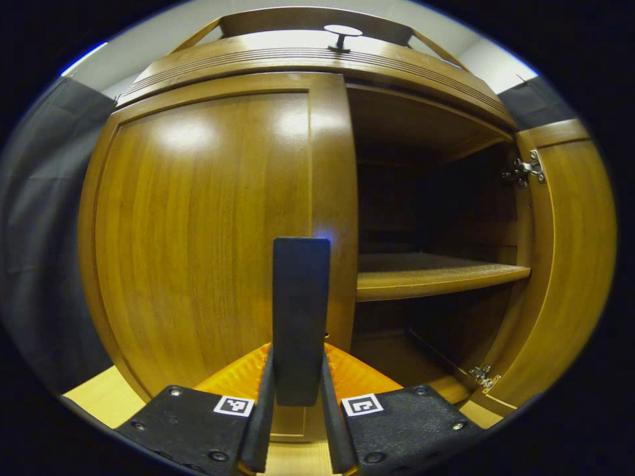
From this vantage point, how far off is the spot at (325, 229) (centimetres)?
13.2 cm
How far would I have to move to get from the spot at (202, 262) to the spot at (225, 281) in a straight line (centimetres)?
2.2 cm
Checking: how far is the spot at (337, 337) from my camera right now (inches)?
5.1 in
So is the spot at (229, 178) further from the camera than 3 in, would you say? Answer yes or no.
yes
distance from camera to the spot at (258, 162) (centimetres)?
13.0 cm
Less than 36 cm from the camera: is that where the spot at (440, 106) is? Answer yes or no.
yes
